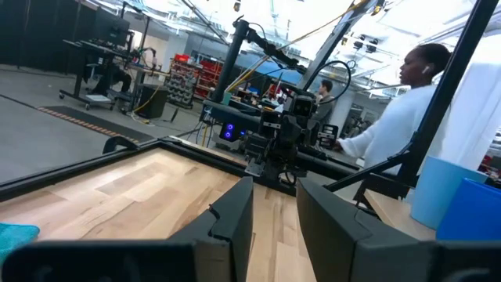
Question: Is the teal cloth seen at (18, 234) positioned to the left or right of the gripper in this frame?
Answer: Left

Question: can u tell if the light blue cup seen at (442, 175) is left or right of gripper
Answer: Right

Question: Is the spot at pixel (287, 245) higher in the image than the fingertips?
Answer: No

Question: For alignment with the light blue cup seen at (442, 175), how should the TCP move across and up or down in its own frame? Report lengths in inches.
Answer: 11.2 in to the right, then 4.9 in down

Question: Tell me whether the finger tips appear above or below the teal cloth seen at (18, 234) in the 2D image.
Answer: Above

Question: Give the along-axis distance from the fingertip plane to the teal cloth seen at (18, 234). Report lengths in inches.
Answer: 5.8 in

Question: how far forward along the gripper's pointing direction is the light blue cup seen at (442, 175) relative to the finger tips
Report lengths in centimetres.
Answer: 25.7 cm

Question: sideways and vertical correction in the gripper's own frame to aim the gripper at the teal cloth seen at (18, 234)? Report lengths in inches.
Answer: 11.4 in to the left, then 5.8 in down

